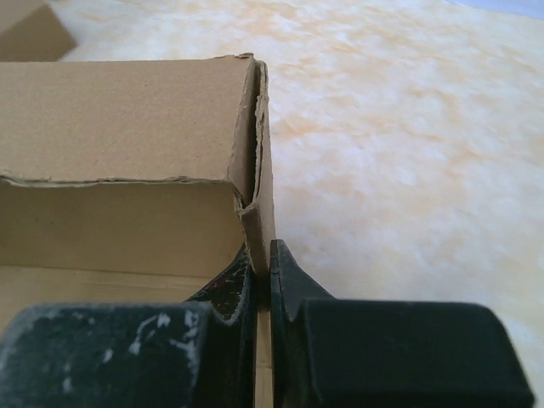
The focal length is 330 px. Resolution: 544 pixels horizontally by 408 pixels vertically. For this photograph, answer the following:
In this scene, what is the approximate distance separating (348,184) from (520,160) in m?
0.151

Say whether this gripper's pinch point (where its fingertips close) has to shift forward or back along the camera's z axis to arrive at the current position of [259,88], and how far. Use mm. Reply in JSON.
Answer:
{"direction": "back", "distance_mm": 36}

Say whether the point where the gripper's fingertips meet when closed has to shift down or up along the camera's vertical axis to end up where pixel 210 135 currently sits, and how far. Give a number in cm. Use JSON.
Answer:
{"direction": "up", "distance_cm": 3.9}

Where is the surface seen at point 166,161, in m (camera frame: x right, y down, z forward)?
(-0.026, -0.011, 0.082)

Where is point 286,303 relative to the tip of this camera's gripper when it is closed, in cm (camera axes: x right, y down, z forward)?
(0.7, 0.3, -7.0)

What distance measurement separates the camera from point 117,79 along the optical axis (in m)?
0.109

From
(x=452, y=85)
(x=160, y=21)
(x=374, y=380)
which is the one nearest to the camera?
(x=374, y=380)

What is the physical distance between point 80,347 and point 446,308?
0.036m

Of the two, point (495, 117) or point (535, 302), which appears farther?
point (495, 117)

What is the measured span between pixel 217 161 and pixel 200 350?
0.057 m

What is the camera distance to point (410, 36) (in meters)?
0.379

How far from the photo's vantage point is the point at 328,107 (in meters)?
0.345

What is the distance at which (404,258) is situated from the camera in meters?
0.263

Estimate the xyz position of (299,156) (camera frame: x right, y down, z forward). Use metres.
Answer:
(0.027, -0.048, 0.321)

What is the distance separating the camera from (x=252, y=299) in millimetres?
82

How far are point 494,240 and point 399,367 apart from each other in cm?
28.2

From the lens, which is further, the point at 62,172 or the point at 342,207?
the point at 342,207

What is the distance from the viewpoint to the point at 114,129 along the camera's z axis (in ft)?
0.299

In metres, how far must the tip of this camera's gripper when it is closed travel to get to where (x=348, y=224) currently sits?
0.150

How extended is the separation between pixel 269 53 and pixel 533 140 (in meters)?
0.285

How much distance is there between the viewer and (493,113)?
31.6 cm

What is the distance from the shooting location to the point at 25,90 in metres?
0.107

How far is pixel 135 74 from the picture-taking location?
110mm

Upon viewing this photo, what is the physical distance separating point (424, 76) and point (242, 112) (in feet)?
1.064

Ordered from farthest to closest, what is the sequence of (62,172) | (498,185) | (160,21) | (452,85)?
(160,21) > (452,85) > (498,185) > (62,172)

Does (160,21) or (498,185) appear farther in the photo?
(160,21)

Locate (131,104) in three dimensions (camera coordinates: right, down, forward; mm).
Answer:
(-42, -30, 99)
